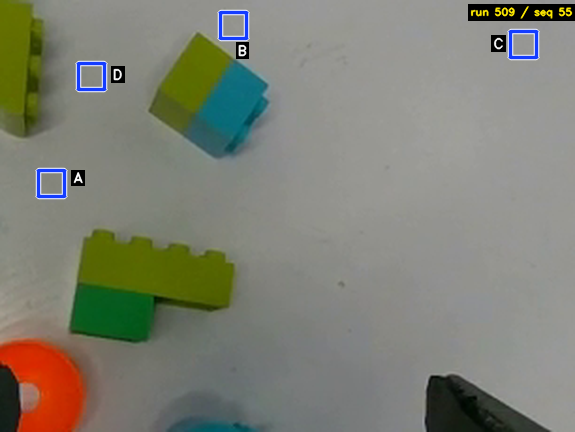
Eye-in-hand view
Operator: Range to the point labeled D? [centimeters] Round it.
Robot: Around 34cm.
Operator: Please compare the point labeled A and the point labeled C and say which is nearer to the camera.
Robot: The point labeled A.
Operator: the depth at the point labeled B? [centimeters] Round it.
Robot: Around 36cm.
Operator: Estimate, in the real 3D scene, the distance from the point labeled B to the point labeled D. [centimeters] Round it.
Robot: Around 7cm.
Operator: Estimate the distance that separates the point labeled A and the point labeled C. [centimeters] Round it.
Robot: Around 26cm.
